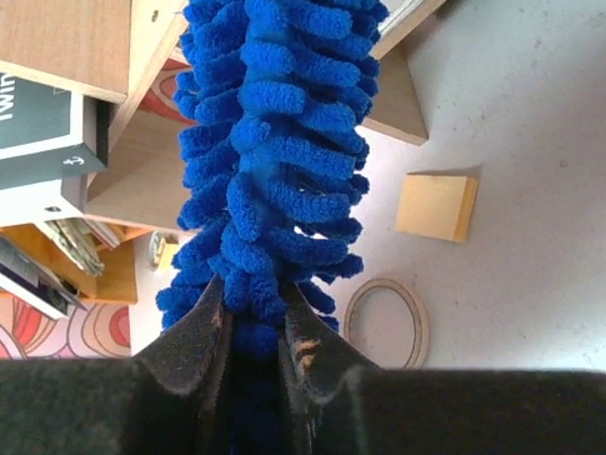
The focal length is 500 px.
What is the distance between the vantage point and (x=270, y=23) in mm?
129

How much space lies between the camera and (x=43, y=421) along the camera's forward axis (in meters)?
0.03

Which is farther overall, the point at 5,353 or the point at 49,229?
the point at 5,353

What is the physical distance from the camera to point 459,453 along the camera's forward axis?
0.113 feet

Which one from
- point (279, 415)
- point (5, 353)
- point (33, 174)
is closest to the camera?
point (279, 415)

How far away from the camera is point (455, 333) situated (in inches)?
15.45

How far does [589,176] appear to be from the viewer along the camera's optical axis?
1.094 feet

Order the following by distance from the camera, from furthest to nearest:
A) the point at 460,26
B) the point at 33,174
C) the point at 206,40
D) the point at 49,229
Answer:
the point at 49,229
the point at 460,26
the point at 33,174
the point at 206,40

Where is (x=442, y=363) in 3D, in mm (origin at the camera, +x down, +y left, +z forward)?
(106, -109, 397)

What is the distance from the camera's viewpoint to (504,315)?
0.36 meters

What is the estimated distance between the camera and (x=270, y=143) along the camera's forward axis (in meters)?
0.13

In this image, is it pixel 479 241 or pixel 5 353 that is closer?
pixel 479 241

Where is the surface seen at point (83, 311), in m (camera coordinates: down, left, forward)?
(0.177, 0.460, 1.000)

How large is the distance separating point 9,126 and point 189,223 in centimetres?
25.8

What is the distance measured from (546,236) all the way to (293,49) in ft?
0.92

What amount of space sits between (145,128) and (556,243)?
43.8 cm

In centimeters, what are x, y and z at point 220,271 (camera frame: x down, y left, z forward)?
(1.2, 2.2, 13.1)

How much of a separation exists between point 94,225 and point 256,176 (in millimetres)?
673

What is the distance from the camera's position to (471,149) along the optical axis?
0.41m

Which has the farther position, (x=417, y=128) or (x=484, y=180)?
(x=417, y=128)

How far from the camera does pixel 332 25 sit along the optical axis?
131mm

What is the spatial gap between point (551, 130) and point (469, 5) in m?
0.14

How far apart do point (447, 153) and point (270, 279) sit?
0.34 meters
